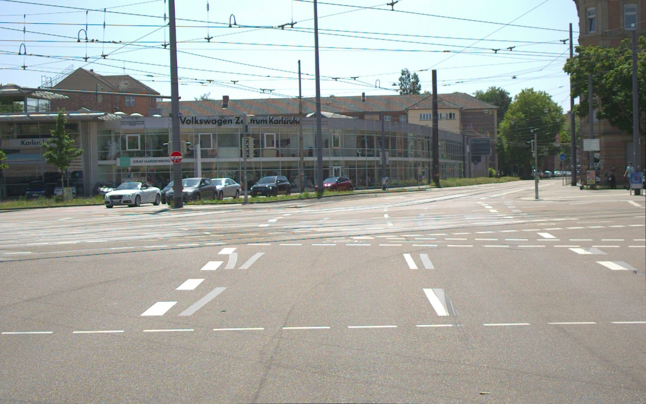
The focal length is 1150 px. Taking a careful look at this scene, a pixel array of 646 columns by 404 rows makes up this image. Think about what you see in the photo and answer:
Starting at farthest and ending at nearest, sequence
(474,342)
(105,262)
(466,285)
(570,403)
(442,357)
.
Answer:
(105,262), (466,285), (474,342), (442,357), (570,403)

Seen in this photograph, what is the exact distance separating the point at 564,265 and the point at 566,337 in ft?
28.1

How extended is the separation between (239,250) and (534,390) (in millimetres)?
14411

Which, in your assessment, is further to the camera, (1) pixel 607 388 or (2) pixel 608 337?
(2) pixel 608 337

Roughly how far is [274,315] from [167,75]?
40.2m

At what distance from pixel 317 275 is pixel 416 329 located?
6355 mm

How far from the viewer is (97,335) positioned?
37.7 ft

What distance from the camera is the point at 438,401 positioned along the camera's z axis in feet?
26.3

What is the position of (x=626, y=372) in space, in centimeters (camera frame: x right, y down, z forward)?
(244, 138, 918)

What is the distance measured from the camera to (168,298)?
1498 cm

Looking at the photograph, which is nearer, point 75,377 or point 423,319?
point 75,377

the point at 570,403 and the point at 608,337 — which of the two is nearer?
the point at 570,403

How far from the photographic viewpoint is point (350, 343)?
10908mm

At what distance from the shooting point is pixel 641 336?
11.3 m

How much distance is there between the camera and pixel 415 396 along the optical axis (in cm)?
818

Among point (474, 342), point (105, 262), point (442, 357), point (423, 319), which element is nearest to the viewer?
point (442, 357)

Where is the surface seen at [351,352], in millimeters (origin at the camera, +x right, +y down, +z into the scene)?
(276, 1370, 10260)

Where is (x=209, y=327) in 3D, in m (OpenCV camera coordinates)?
(-1.17, 1.35, 12.10)

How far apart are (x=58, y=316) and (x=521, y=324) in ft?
17.0

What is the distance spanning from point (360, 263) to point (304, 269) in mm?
1292

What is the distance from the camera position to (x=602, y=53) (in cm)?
7969

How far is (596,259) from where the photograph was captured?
20.6 metres

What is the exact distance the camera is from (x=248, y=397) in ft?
26.7
